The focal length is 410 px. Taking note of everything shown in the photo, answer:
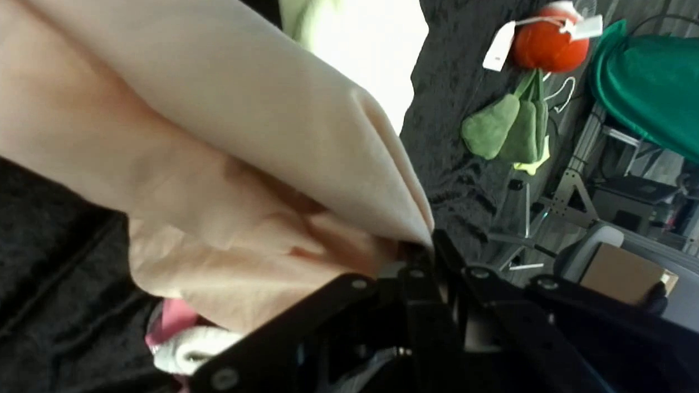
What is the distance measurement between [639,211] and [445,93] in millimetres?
2673

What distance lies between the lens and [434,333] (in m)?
0.092

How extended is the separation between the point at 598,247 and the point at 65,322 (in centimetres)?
222.1

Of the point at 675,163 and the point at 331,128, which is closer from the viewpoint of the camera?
the point at 331,128

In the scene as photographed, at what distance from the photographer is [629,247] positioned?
2080mm

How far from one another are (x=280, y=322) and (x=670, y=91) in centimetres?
285.0

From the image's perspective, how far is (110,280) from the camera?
324 millimetres

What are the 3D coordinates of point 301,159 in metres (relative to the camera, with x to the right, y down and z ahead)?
(-0.018, -0.014, 0.150)

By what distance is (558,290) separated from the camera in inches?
4.56

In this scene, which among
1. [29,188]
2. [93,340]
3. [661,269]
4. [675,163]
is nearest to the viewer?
[29,188]

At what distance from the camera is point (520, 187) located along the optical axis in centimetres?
220.1

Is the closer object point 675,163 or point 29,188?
point 29,188

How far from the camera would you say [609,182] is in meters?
2.797

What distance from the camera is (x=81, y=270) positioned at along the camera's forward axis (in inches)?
12.13

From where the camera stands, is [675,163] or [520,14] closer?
[520,14]

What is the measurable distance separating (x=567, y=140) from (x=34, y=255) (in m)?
2.618

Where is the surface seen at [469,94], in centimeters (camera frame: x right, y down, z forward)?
(14.3, -12.2, 48.7)

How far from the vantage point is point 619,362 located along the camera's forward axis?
0.102m

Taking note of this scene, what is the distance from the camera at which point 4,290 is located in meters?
0.283

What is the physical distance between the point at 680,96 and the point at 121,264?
2.797 meters

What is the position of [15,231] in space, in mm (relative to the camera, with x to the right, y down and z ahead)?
(-223, 23, 274)

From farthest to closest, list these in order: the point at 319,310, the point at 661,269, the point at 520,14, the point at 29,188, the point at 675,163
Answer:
the point at 675,163
the point at 661,269
the point at 520,14
the point at 29,188
the point at 319,310

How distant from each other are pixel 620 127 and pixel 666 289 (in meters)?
1.377
